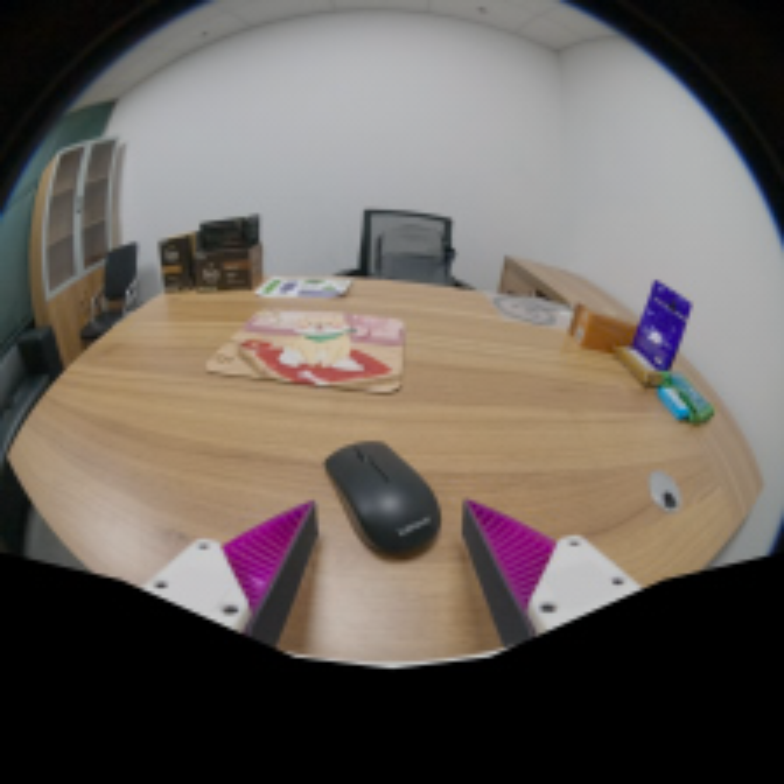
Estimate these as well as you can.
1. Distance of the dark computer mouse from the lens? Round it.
Around 20 centimetres.
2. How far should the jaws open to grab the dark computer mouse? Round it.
Around 6 centimetres.
